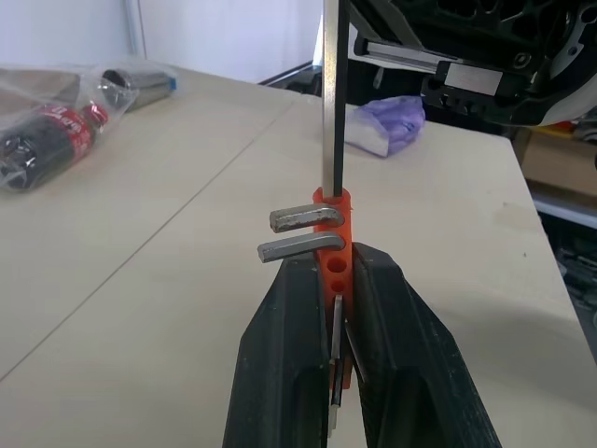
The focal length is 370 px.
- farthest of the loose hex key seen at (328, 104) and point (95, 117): point (95, 117)
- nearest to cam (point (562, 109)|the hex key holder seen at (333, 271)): the hex key holder seen at (333, 271)
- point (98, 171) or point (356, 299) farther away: point (98, 171)
